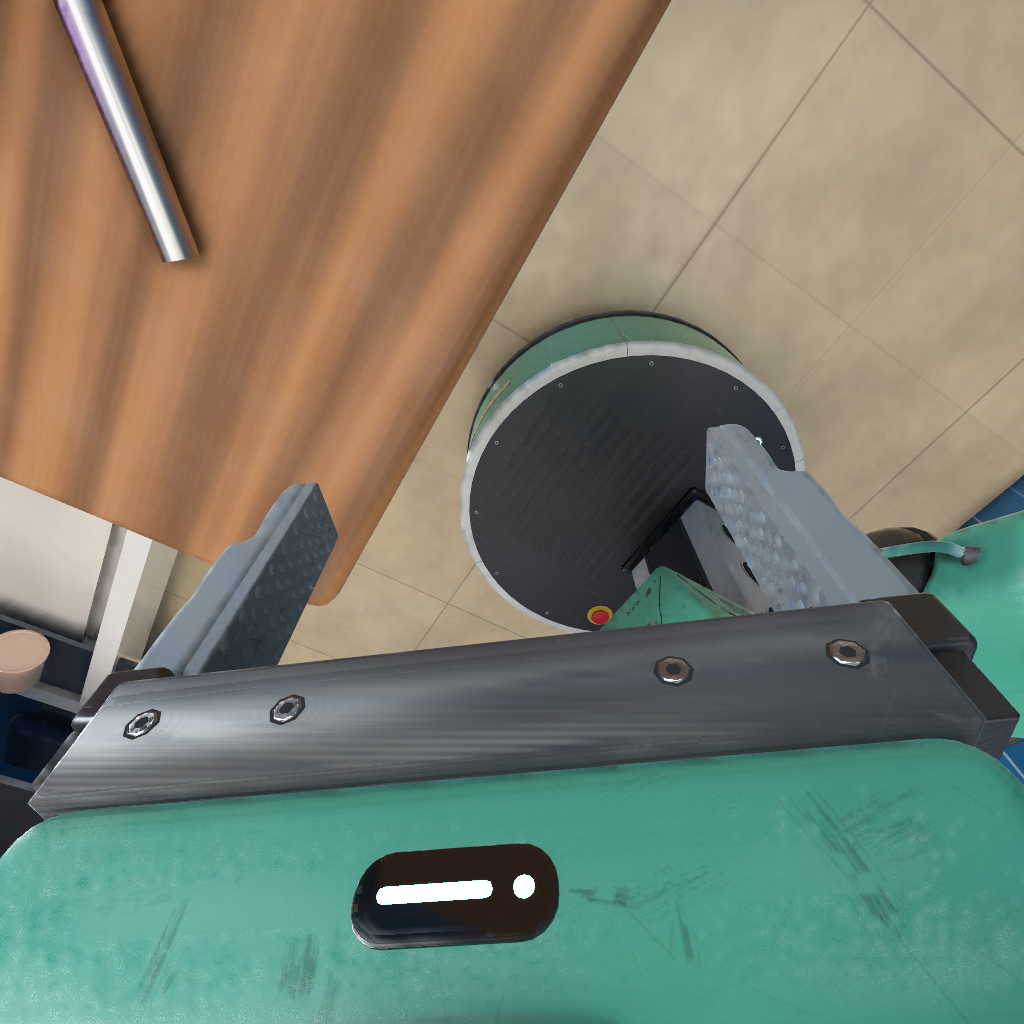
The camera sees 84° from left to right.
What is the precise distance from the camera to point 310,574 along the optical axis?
15.2 cm

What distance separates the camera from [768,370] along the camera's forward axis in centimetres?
109.4

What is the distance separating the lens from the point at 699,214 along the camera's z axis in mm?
954

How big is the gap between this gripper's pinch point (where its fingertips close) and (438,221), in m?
0.15

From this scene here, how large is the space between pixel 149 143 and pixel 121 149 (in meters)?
0.01

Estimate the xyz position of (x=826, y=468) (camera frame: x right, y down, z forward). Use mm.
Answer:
(672, -93, 1205)

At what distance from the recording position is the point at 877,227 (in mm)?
962

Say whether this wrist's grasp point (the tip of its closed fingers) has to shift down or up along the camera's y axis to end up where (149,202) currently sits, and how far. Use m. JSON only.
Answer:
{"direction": "up", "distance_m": 0.120}

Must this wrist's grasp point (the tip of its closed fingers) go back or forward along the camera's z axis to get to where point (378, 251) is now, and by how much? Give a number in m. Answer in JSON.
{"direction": "forward", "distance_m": 0.091}

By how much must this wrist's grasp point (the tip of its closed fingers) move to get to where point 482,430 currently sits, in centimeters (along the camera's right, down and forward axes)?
(-4.6, -12.0, 71.8)

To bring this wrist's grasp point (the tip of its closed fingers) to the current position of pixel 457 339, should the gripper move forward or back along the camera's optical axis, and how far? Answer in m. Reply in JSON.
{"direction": "forward", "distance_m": 0.113}

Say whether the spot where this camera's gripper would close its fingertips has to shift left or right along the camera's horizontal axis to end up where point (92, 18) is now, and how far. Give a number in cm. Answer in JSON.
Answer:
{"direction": "left", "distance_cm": 15.2}

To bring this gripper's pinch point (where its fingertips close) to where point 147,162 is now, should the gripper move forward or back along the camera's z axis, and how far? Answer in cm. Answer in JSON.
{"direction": "forward", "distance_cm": 6.2}

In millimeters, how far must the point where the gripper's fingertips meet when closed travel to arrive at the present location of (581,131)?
167

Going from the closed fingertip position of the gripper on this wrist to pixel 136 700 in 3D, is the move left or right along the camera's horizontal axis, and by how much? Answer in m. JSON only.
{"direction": "left", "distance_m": 0.054}

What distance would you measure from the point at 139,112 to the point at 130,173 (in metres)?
0.02

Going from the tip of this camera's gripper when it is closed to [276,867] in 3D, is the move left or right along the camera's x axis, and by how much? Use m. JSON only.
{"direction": "left", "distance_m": 0.023}

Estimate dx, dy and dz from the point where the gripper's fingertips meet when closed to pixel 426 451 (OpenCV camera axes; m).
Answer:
(-0.181, -0.120, 1.030)

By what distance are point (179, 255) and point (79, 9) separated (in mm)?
81

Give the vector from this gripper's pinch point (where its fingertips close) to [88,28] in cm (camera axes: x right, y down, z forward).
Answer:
(-15.3, -16.7, 4.0)
